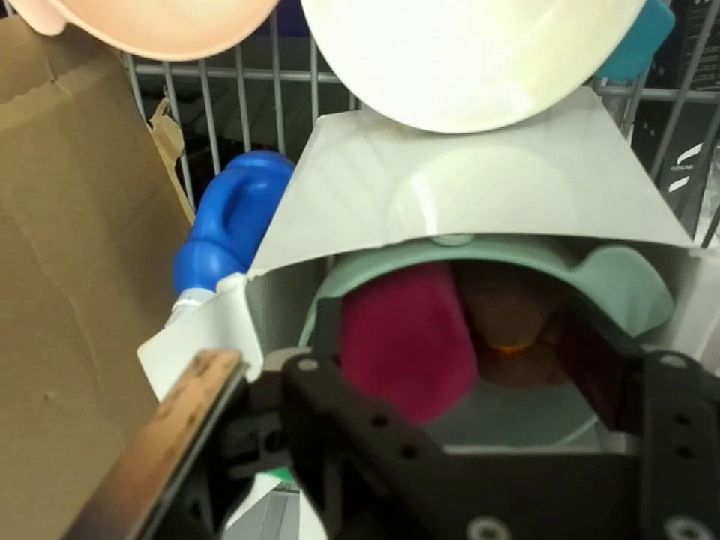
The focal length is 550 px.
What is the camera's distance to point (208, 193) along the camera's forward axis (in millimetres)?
258

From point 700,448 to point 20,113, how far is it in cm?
25.5

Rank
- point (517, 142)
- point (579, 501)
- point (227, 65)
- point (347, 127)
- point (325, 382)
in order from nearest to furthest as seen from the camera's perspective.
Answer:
point (579, 501) → point (325, 382) → point (517, 142) → point (347, 127) → point (227, 65)

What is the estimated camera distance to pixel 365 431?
3.54 inches

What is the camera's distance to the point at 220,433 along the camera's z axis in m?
0.106

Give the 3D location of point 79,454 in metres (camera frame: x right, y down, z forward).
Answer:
(-0.135, 0.089, 0.266)

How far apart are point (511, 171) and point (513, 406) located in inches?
3.60

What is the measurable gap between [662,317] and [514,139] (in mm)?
87

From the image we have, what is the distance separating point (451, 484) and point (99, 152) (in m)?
0.254

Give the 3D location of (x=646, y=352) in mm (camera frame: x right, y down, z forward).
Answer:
(63, 18, 122)

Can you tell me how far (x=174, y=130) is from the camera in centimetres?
30.9

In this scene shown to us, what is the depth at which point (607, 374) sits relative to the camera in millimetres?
129

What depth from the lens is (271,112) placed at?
0.308 metres

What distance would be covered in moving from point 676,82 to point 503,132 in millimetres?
111

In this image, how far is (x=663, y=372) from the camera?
0.372 feet

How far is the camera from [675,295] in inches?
6.78

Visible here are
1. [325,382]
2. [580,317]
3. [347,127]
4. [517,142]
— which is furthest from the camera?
[347,127]

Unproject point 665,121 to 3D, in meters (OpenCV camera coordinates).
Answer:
(0.156, -0.076, 0.282)

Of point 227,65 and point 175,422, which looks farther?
point 227,65

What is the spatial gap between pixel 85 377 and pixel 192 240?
0.088 metres

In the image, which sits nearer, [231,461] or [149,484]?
[149,484]

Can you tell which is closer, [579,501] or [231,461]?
[579,501]

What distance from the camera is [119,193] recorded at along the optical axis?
0.925 feet
